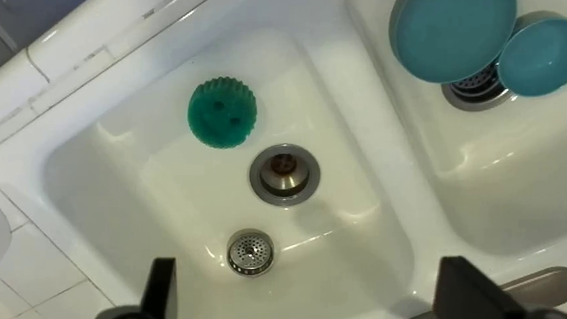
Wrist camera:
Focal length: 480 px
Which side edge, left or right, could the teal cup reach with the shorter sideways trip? right
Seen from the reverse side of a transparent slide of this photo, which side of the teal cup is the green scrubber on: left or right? right
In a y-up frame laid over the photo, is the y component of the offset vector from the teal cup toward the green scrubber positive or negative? negative
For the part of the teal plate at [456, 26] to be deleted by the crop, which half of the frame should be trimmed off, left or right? right
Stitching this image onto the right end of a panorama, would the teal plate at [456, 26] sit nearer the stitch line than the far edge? no
